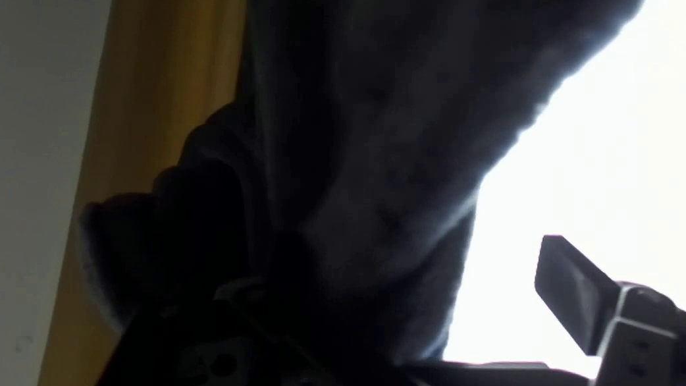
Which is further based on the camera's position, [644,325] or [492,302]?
[492,302]

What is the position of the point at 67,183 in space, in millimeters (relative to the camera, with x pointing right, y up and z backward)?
(-498, 17, -855)

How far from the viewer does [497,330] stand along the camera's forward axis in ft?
3.285

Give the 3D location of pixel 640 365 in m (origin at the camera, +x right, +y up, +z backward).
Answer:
(0.053, -0.031, -0.088)

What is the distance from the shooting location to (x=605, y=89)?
1041 mm

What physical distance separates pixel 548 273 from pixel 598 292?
0.026m

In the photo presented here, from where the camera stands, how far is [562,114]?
103.2 centimetres

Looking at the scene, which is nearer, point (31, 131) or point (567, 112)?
point (31, 131)

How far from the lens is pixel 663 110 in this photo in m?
1.047

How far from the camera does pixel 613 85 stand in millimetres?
1043

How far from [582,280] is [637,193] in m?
1.050

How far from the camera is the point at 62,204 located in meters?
0.852

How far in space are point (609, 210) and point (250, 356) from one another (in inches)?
42.40

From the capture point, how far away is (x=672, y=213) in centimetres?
103.2

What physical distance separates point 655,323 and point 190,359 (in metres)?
0.102

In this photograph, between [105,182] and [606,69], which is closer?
[105,182]

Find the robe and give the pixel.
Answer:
(400, 101)

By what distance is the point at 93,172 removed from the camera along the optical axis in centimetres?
75.3
